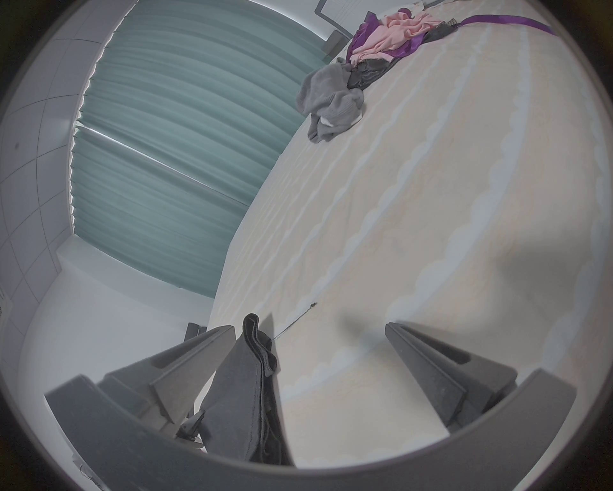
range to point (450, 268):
8 cm
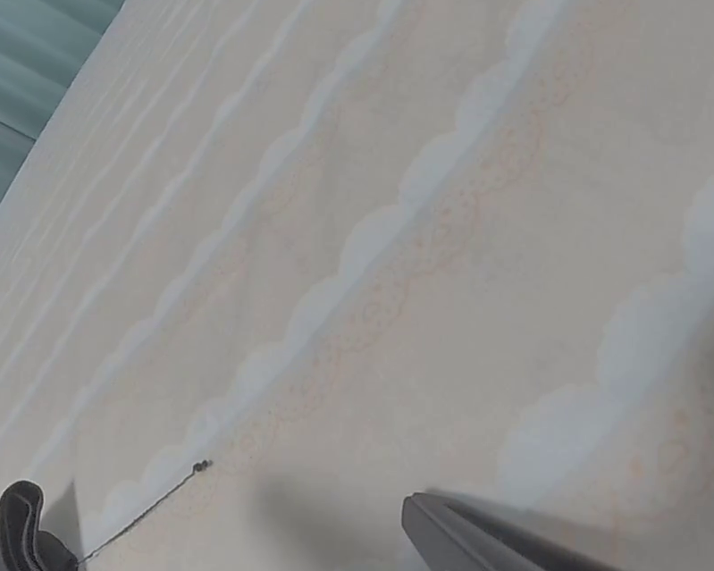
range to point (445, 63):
15 cm
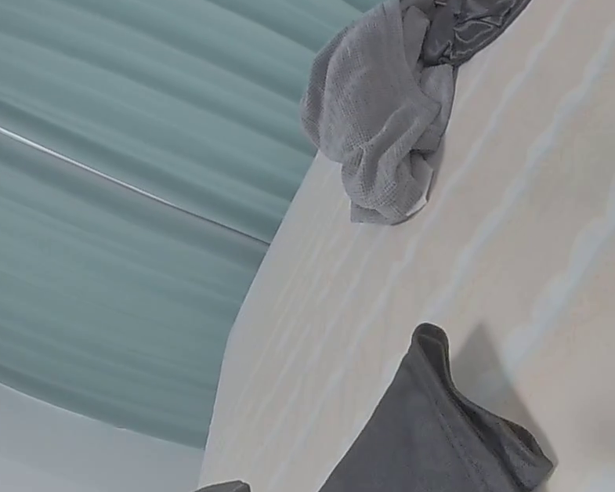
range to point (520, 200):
20 cm
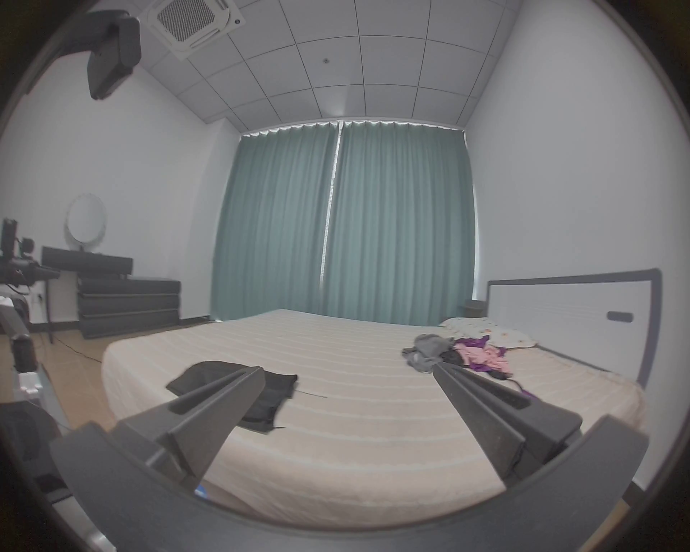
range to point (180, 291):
182 cm
